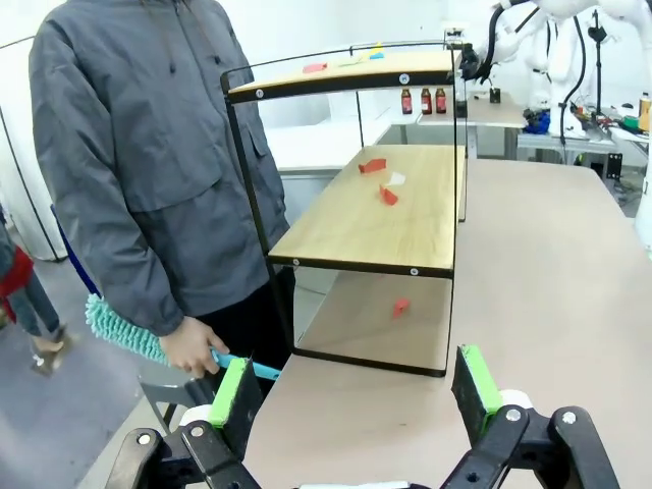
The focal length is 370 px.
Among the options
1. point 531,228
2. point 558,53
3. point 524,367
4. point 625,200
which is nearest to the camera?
point 524,367

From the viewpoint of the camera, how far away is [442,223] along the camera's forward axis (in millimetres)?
407

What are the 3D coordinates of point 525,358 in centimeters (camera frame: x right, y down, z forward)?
(24.9, 13.7, 41.3)

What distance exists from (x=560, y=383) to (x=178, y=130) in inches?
25.01

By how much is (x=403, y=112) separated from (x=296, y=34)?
3.562ft

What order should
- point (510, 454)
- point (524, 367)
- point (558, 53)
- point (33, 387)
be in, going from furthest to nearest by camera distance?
point (558, 53)
point (33, 387)
point (524, 367)
point (510, 454)

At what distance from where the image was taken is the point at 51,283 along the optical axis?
2.51m

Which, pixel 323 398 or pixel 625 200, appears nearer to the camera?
pixel 323 398

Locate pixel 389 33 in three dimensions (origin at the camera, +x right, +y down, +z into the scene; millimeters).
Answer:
(574, -2091, 3108)

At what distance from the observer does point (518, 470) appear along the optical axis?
0.29 meters

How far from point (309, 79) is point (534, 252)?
51.2 centimetres

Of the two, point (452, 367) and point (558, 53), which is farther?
point (558, 53)

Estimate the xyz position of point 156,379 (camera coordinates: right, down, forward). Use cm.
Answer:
(-57.5, 42.8, 108.2)

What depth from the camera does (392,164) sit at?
58.8 centimetres

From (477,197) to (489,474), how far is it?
80.5cm

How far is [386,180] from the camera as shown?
20.99 inches

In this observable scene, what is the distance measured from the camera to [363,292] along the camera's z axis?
0.58 m

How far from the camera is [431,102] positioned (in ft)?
7.62

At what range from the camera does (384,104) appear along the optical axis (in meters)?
2.50

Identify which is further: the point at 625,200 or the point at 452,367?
the point at 625,200

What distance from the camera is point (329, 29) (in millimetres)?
2947

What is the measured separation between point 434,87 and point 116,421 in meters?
1.80

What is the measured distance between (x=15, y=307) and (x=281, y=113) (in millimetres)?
2263
